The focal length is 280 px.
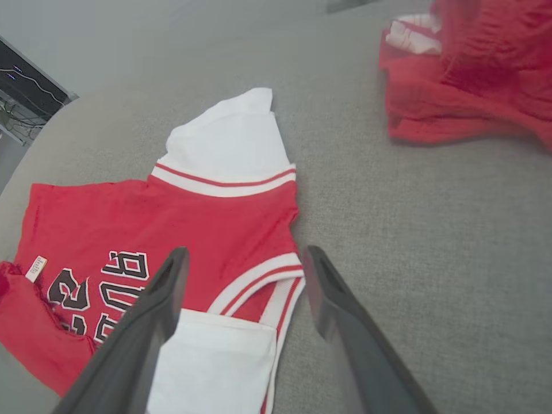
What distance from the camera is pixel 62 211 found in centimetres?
33.6

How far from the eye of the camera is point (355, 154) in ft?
0.690

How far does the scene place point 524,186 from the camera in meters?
0.163

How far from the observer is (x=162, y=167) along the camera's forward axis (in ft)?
0.893

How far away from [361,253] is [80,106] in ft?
2.063

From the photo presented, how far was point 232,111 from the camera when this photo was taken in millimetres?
279

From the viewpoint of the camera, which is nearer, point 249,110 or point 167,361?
point 167,361

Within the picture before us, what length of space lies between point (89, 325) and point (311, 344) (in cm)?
20.8

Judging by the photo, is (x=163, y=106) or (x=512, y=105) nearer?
(x=512, y=105)

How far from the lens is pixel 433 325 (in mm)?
152

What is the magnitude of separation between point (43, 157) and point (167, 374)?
1.683 ft

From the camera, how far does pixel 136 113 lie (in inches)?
15.18

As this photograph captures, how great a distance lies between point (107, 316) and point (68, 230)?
0.461ft

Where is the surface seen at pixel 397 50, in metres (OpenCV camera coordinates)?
(0.094, -0.123, 0.232)

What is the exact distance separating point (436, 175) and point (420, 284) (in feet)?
0.220

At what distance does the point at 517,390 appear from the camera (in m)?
0.131

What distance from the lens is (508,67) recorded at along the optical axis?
0.157 m

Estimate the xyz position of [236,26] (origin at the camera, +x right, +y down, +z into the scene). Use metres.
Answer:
(-0.090, -0.410, 0.632)

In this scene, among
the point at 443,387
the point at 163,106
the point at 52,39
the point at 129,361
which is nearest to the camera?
the point at 129,361

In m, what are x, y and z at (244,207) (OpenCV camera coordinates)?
(-0.025, 0.001, 0.221)

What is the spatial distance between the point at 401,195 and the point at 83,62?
103.4cm

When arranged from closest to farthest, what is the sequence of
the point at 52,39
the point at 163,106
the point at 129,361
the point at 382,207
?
the point at 129,361, the point at 382,207, the point at 163,106, the point at 52,39

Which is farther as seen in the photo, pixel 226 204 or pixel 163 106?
pixel 163 106
